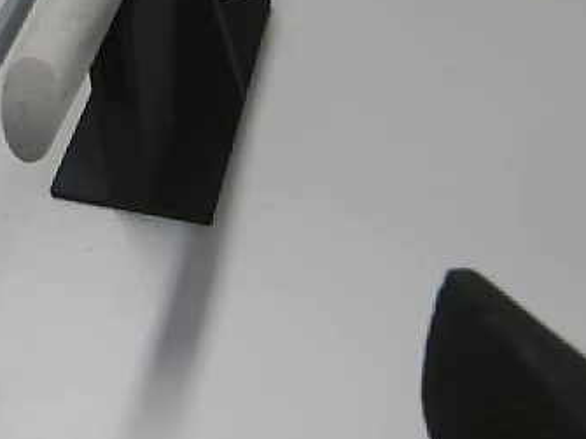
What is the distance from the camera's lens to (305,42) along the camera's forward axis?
46.5 centimetres

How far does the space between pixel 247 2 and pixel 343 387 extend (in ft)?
0.756

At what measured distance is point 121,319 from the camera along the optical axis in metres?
0.363

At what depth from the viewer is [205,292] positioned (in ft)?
1.225

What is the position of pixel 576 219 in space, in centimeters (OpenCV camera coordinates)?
(13.0, -0.1, 41.0)

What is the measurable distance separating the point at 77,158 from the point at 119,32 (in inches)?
4.55

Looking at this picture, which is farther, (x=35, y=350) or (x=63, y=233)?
(x=63, y=233)

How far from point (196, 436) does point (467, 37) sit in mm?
265

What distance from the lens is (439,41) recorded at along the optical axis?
0.472 m

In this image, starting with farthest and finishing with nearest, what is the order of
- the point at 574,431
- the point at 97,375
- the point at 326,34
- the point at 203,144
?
the point at 326,34
the point at 203,144
the point at 97,375
the point at 574,431

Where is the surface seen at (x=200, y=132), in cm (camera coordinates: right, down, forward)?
(-4.6, -4.3, 42.0)

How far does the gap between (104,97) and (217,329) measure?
0.109m

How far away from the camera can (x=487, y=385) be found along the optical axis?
102 millimetres

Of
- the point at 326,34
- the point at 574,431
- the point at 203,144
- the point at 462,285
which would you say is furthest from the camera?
the point at 326,34

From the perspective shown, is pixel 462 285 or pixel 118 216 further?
pixel 118 216

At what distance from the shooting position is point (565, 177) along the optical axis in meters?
0.424

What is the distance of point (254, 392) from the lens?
350 millimetres

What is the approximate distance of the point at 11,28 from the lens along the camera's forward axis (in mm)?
453

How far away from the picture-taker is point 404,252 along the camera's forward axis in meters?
0.393

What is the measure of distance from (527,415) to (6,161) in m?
0.355

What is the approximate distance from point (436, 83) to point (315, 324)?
0.517ft

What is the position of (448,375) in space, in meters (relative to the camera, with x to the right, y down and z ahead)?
(0.020, 0.020, 0.113)

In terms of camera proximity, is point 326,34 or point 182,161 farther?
point 326,34
